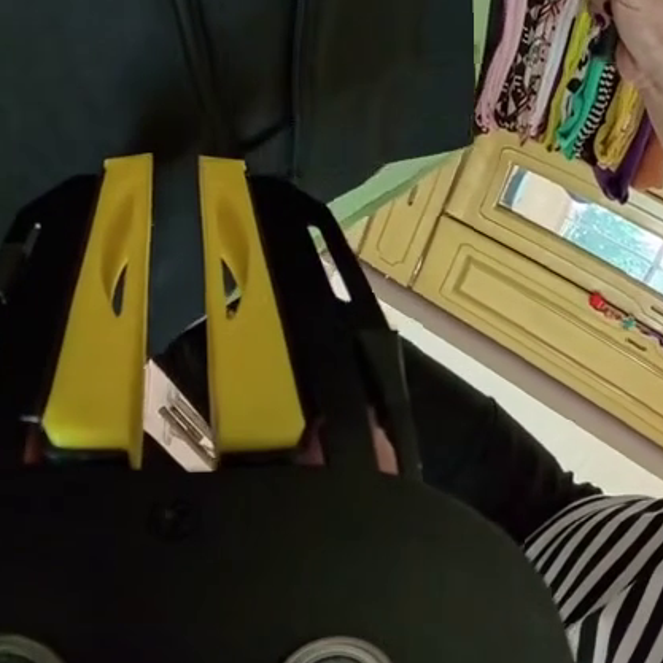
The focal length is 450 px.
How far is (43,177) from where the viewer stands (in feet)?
0.33

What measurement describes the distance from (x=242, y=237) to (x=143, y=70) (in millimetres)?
68

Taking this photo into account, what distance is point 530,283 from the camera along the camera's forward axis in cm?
137.0

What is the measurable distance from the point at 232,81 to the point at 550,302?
1.43m

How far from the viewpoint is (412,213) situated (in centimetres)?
142.8

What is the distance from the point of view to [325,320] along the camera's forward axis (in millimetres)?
87

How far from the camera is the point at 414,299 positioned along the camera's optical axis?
1.60 meters

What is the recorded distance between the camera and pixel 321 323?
0.284 ft

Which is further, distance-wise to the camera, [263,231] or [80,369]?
[263,231]

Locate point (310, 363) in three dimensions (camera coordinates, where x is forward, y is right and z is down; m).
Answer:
(0.081, -0.003, 0.006)

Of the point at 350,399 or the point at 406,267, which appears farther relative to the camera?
the point at 406,267

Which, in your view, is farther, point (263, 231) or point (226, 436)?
point (263, 231)

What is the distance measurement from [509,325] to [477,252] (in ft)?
0.89

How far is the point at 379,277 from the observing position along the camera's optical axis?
64.60 inches

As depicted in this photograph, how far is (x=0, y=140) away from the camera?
0.08 metres

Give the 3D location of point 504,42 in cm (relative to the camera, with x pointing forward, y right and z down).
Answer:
(45.5, 23.3, -31.4)

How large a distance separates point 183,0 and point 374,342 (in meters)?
0.11

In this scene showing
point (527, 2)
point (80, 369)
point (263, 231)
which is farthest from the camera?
point (527, 2)

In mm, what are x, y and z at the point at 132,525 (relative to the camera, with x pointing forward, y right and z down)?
(52, -22, 26)

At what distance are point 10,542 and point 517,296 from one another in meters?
1.51

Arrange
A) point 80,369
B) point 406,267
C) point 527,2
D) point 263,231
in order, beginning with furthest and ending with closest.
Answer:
point 406,267 → point 527,2 → point 263,231 → point 80,369

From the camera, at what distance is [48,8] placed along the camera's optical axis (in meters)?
0.07

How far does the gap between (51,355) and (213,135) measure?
115 millimetres
